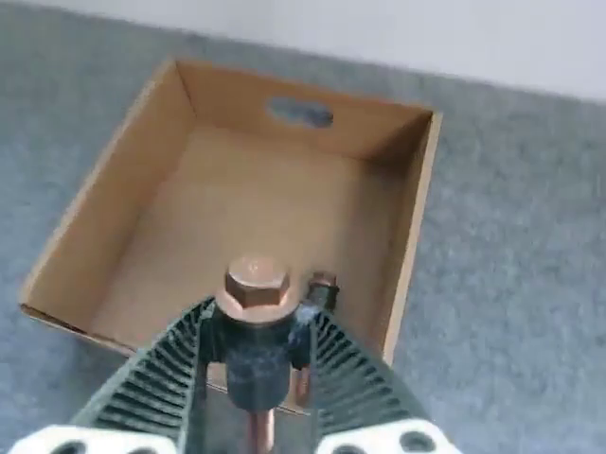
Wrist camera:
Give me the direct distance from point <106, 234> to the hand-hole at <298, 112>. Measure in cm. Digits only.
18.2
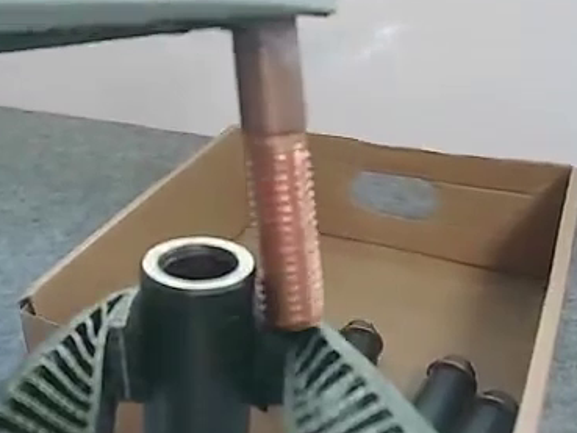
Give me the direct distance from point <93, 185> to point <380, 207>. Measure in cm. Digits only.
22.4
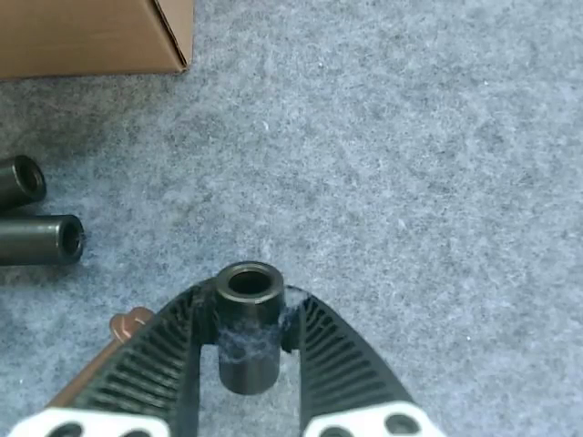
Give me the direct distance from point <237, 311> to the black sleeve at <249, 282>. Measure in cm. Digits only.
1.4
